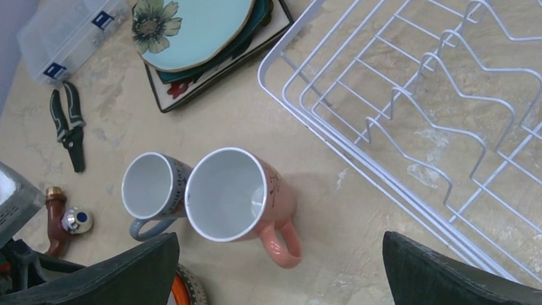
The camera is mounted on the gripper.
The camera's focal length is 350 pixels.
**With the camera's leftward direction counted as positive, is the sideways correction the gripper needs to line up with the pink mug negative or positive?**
positive

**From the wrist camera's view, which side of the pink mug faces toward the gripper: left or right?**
right

